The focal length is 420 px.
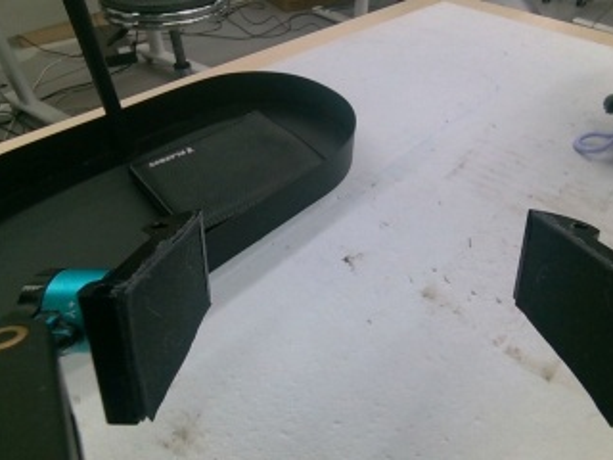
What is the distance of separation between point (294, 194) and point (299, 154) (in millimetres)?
49

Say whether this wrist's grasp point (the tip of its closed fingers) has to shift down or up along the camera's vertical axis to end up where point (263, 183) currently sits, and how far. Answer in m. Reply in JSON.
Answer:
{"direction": "up", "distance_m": 0.039}

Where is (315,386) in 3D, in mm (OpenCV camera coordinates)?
(4, 73, 195)

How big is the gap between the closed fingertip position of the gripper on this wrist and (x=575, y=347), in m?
0.053

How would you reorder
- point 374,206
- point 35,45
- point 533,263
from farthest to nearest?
point 35,45
point 374,206
point 533,263

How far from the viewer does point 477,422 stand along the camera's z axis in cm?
18.1

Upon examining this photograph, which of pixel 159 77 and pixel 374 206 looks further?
pixel 159 77

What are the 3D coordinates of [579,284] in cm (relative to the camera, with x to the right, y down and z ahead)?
(5.5, 1.1, 8.0)

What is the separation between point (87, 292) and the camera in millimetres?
68

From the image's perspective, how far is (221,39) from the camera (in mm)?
2133

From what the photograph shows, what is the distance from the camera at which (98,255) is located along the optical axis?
0.253m

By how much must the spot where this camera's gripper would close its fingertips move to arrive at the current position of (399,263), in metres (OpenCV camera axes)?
(0.041, 0.013, 0.135)

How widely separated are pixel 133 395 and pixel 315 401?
0.438 ft

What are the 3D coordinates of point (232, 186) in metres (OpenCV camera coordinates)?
(-0.048, -0.029, 0.278)

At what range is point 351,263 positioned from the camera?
0.249 metres

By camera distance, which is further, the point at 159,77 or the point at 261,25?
the point at 261,25

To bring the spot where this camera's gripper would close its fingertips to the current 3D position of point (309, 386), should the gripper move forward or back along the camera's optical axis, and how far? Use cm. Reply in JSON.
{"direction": "forward", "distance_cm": 8.2}

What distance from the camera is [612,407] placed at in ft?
0.231

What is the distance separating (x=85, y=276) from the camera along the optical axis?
83mm

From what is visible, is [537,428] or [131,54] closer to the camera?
[537,428]

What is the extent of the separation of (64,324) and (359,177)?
0.253 m

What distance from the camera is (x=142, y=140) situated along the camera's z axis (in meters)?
0.335

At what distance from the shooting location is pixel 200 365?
20.4cm

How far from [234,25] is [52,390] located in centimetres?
251.4

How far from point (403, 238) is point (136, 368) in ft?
0.699

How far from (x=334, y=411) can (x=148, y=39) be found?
6.811ft

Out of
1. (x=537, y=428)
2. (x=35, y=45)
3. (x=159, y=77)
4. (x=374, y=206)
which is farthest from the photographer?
(x=35, y=45)
